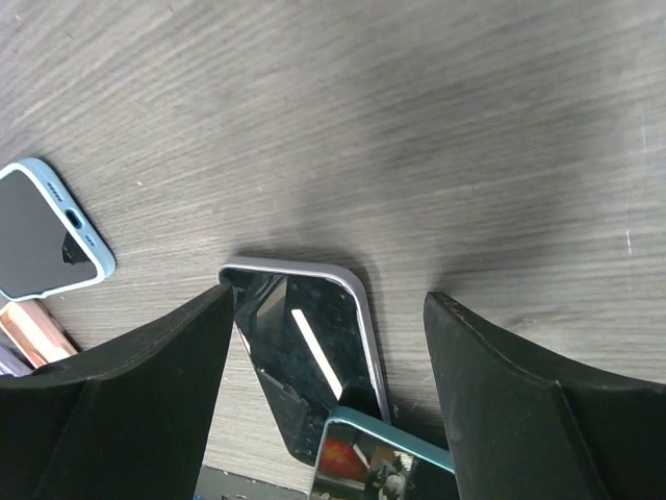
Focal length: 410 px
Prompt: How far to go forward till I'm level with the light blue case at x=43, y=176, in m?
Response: 0.080

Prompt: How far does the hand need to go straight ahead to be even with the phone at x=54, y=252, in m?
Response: 0.071

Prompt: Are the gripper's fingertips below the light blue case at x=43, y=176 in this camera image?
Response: yes

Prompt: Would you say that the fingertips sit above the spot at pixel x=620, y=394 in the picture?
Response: yes

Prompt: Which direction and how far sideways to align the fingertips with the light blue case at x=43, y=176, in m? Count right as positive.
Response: -0.148

